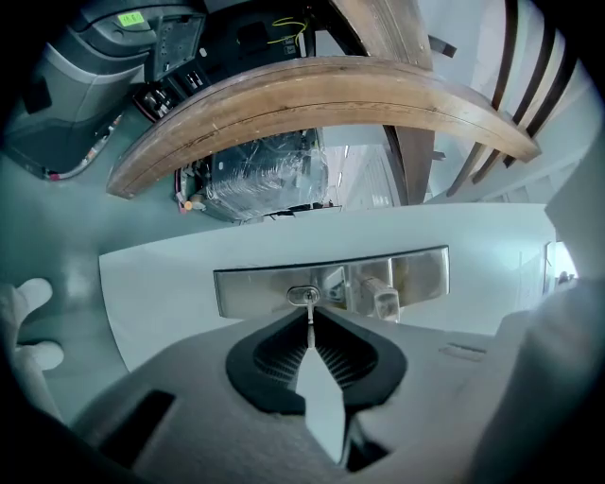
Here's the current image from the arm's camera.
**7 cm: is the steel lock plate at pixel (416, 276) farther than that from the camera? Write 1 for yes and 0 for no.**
1

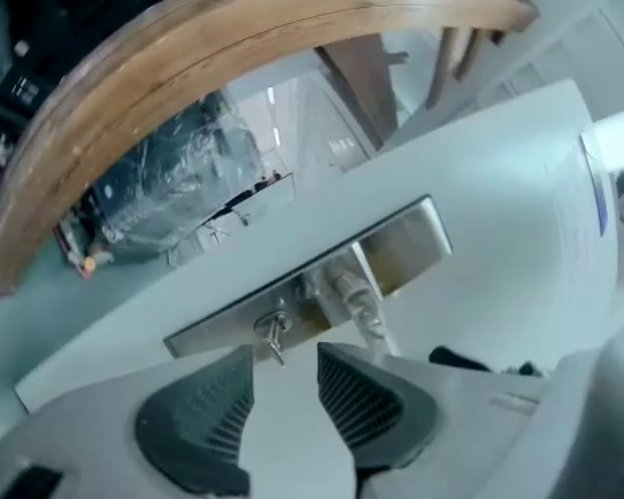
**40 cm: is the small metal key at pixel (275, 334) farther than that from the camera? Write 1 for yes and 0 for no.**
0

